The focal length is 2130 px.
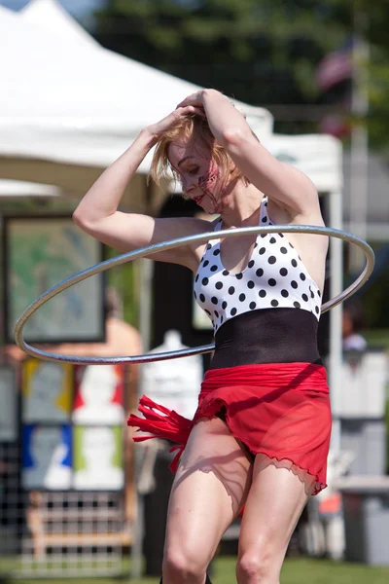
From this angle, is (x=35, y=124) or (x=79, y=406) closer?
(x=35, y=124)

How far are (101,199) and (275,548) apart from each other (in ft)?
5.03

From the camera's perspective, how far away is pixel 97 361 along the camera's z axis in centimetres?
821

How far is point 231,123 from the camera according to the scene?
250 inches

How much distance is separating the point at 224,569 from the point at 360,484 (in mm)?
1367

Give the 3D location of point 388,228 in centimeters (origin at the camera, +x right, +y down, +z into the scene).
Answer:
(715, -235, 7856)

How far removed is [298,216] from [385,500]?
8.78 meters

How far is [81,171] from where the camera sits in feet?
33.6

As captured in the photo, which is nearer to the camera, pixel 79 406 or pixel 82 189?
pixel 82 189

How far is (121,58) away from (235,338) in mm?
4326

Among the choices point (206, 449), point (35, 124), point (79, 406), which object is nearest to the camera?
point (206, 449)

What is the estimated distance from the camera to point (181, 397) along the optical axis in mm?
13266

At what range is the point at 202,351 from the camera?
8.31 metres

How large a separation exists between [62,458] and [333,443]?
2.31 metres

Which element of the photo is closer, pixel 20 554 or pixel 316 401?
pixel 316 401

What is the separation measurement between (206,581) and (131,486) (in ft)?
26.2

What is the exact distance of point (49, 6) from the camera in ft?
52.5

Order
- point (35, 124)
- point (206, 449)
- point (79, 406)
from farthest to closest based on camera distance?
point (79, 406)
point (35, 124)
point (206, 449)

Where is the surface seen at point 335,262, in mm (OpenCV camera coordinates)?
(1009, -212, 15195)

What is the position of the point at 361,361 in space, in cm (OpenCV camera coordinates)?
(132, 55, 1689)

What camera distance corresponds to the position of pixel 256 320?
21.6 feet

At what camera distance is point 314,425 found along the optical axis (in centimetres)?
649

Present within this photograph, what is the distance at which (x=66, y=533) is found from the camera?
14422 mm
